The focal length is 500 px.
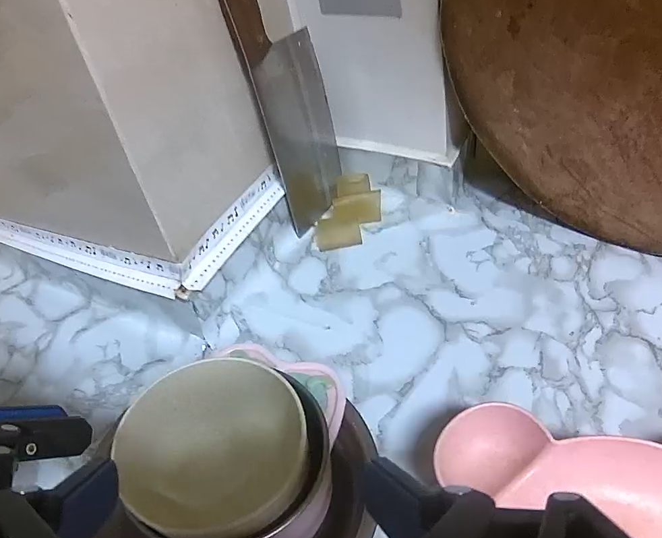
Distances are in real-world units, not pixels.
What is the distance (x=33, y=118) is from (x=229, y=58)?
166mm

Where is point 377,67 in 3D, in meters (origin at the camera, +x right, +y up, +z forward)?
(0.051, 0.197, 0.462)

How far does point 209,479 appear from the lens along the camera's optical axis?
9.21 inches

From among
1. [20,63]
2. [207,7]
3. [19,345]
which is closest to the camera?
[20,63]

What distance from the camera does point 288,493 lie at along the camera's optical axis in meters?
0.227

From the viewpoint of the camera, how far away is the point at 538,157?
0.443 metres

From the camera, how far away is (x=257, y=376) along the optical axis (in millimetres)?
278

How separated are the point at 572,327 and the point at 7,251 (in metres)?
0.622

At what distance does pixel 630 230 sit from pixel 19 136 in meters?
0.576

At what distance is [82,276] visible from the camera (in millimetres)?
465

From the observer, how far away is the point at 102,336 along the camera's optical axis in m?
0.448

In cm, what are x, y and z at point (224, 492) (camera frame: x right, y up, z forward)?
(-5.1, -11.0, 22.7)

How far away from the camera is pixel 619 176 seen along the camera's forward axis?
413mm

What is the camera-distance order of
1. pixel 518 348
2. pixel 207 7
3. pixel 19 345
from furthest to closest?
pixel 19 345
pixel 518 348
pixel 207 7

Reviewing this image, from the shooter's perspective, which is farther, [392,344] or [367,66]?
[367,66]

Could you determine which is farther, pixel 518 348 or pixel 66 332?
pixel 66 332

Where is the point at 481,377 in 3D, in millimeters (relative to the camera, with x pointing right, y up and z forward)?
(120, -80, 375)

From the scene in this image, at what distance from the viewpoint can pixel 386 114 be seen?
496 millimetres

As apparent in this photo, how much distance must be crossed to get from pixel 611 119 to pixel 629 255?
14.9 centimetres

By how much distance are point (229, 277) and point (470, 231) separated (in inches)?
9.59

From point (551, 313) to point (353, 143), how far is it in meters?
0.267

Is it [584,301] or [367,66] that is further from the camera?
[367,66]

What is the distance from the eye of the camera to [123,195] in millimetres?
358
